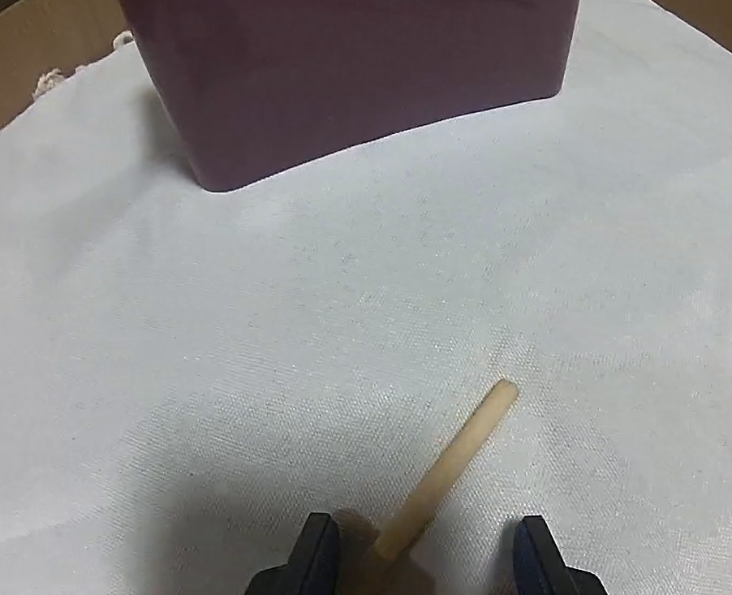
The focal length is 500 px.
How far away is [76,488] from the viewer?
0.429ft

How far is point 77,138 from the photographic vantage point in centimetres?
24.7

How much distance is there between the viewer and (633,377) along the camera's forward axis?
13.3 centimetres

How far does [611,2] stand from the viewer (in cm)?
30.9

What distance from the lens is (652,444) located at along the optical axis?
0.120m

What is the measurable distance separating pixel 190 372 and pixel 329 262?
58mm

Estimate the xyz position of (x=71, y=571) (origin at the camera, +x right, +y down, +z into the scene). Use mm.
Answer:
(-93, 76, 116)

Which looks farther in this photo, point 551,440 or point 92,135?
point 92,135

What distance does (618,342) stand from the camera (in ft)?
0.461

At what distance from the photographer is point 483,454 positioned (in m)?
0.125

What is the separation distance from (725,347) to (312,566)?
145mm

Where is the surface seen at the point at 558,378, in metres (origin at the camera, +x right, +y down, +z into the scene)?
(0.056, 0.022, 0.136)

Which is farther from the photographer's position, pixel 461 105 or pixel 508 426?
pixel 461 105

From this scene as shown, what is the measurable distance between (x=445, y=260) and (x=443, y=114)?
83mm

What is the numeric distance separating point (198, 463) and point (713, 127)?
0.281 meters

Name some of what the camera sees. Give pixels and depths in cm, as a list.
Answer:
- wooden stick (446, 471): 12.3 cm

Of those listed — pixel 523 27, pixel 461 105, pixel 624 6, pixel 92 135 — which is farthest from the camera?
pixel 624 6

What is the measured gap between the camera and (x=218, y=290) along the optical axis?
0.550 ft
